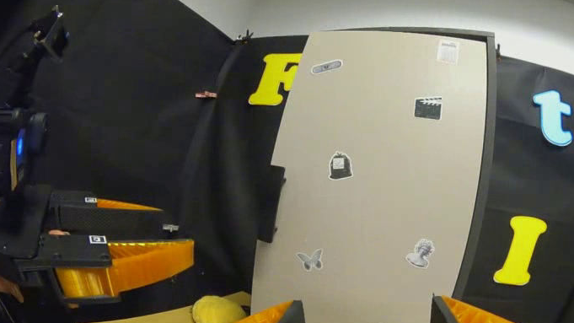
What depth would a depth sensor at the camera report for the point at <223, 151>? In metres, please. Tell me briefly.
Estimated at 1.33 m.

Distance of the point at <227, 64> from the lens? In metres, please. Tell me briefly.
About 1.42 m.

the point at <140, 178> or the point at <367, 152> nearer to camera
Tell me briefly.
Closer: the point at <367, 152>

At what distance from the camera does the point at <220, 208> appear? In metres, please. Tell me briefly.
1.28 m or so.

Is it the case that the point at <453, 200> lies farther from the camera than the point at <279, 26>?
No

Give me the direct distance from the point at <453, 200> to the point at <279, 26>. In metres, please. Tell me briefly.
Around 1.73 m, point to point.

